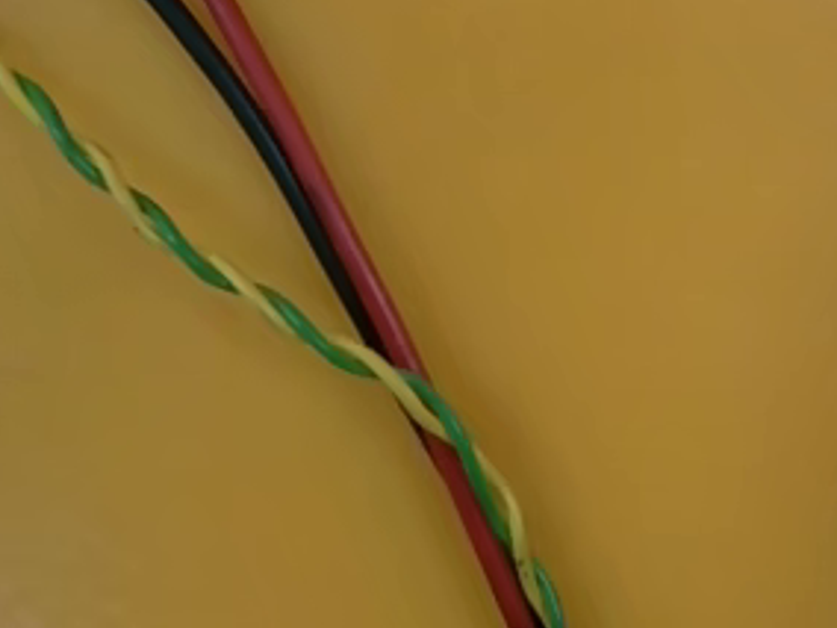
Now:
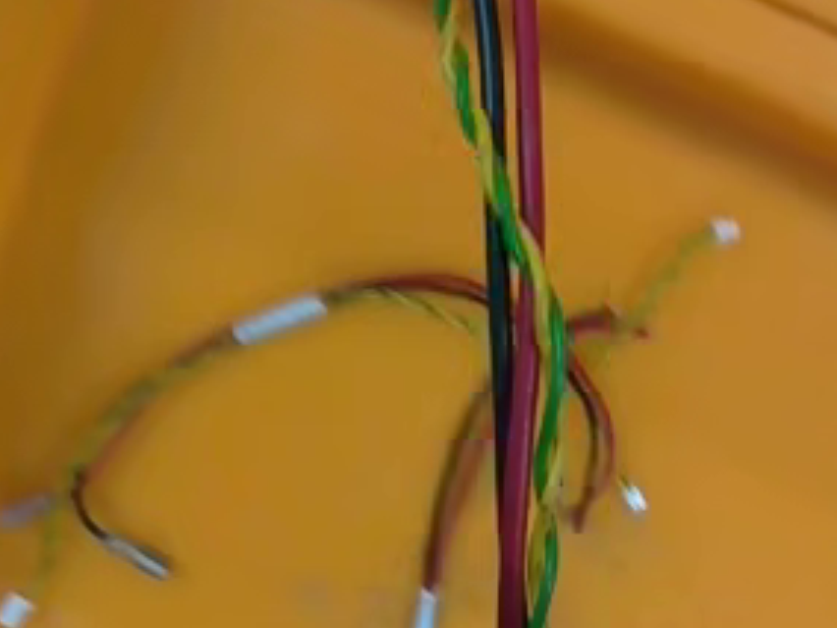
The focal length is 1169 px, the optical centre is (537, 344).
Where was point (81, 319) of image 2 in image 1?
out of view
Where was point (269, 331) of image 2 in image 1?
out of view
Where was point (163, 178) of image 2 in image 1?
out of view
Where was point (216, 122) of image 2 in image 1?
out of view
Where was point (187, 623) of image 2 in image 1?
out of view
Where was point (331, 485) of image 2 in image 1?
out of view
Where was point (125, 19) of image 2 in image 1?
out of view
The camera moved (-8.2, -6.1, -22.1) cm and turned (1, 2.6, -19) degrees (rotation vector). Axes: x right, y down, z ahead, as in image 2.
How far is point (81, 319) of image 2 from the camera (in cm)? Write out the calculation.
In image 1: out of view, so can't triangulate
Depth by eye: about 29.3 cm
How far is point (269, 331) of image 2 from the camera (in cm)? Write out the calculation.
In image 1: out of view, so can't triangulate
Depth by eye: about 29.1 cm
